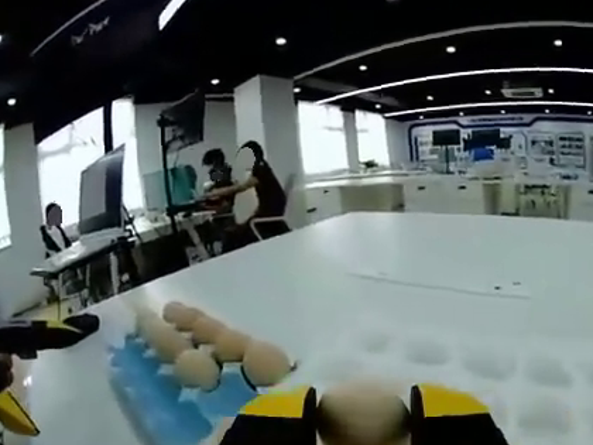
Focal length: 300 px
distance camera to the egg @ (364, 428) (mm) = 86
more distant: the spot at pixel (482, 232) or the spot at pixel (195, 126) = spot at pixel (195, 126)
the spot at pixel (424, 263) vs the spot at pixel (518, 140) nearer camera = spot at pixel (424, 263)
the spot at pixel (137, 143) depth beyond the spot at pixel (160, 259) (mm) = 2095
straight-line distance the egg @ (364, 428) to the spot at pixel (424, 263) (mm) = 482
